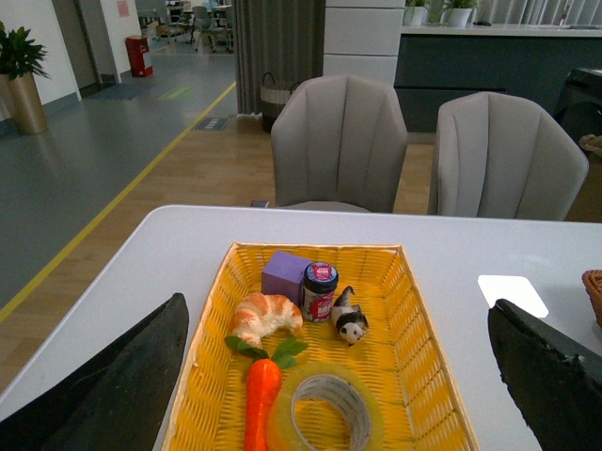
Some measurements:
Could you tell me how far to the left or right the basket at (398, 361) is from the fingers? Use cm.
right: 11.9

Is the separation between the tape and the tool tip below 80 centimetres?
Yes.

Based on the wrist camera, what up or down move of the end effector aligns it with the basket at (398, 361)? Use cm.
down: 32.1

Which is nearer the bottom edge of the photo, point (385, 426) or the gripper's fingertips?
Point (385, 426).

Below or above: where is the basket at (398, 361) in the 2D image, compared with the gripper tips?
Below.

